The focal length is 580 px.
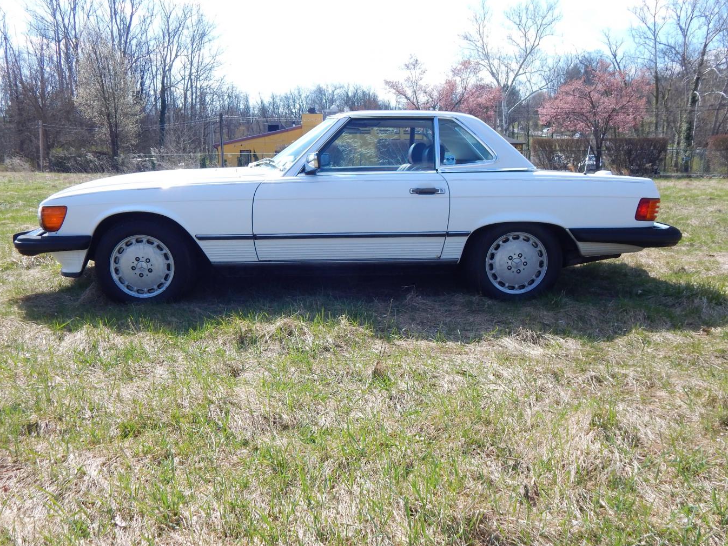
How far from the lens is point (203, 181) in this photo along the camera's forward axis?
429 cm

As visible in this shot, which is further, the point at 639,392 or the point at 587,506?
the point at 639,392

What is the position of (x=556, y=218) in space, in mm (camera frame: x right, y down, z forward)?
(1453, -415, 4437)

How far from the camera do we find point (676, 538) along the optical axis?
1.89 metres

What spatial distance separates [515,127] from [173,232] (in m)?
27.5

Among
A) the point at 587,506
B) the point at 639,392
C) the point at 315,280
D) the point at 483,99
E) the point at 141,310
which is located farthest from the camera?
the point at 483,99

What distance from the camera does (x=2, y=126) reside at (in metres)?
29.6

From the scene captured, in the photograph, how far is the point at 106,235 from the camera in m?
4.30

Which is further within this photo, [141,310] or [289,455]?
[141,310]

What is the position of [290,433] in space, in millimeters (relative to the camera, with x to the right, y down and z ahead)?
(-317, 693, 2518)

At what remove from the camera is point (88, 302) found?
443 cm

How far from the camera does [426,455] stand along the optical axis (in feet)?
7.61

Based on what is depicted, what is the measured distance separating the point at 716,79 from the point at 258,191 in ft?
131

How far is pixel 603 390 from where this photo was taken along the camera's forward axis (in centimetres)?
297

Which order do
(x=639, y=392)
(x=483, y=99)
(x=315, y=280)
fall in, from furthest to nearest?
(x=483, y=99) > (x=315, y=280) > (x=639, y=392)

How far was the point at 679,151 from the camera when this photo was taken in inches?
911

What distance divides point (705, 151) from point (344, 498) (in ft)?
78.8

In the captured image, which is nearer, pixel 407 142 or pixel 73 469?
pixel 73 469

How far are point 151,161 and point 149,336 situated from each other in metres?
18.1

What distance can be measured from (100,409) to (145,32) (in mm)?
39795

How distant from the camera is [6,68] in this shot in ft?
114

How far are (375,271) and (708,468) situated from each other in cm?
269

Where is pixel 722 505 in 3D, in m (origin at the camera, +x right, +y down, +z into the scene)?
(1.24, 0.81, 2.03)
